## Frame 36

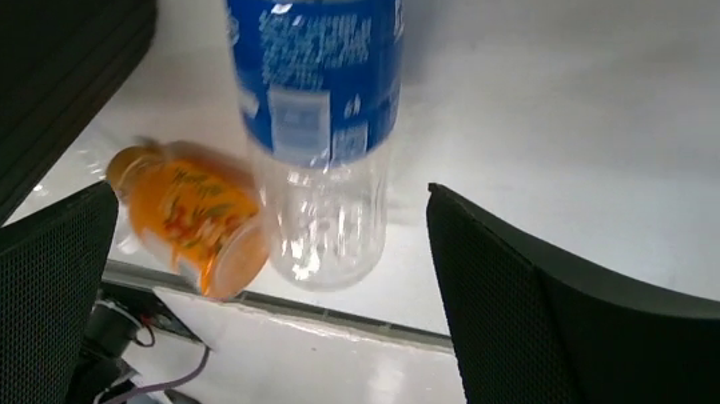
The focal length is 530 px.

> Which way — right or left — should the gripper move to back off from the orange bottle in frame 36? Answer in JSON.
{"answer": "right"}
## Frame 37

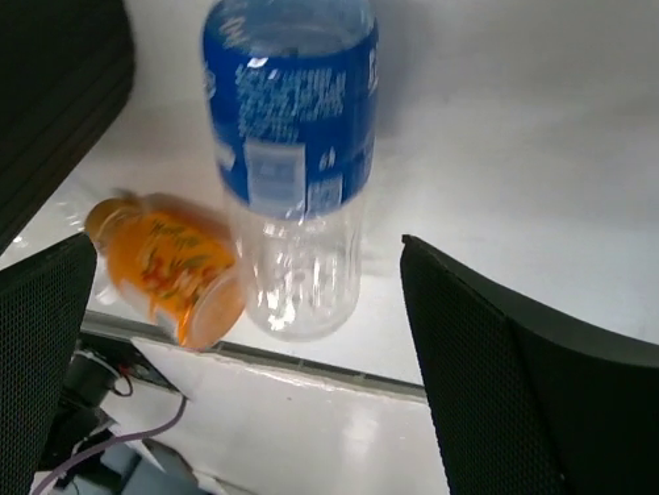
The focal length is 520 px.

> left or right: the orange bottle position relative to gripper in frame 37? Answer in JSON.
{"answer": "left"}
